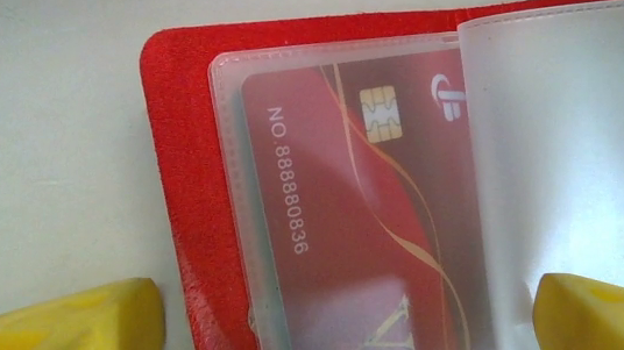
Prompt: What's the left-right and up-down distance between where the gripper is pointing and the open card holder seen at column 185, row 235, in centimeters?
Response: 3 cm left and 2 cm up should do it.

